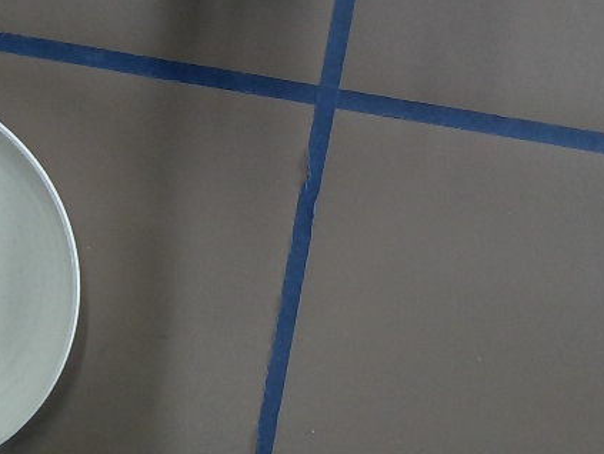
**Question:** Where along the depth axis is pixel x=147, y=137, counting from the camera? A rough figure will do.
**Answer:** 34 cm

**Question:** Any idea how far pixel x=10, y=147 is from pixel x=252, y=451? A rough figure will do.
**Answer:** 21 cm

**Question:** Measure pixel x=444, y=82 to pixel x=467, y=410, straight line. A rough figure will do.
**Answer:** 18 cm

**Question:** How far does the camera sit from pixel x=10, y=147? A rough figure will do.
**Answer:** 32 cm

